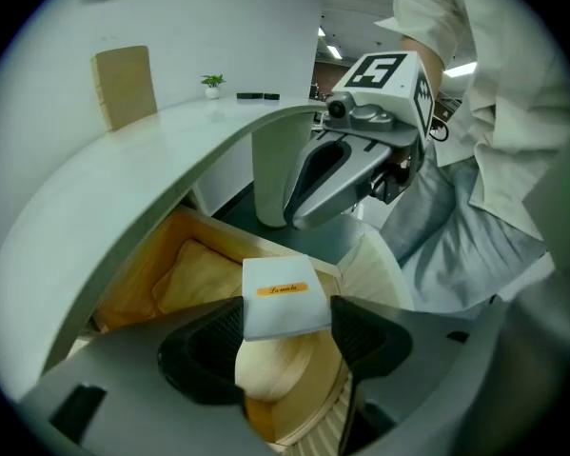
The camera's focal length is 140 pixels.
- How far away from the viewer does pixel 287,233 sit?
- about 40.2 inches
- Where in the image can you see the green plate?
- I don't see any green plate in this image.
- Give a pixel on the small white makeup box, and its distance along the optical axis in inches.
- 280,299, 3.9 inches
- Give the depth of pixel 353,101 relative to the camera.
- about 3.8 inches
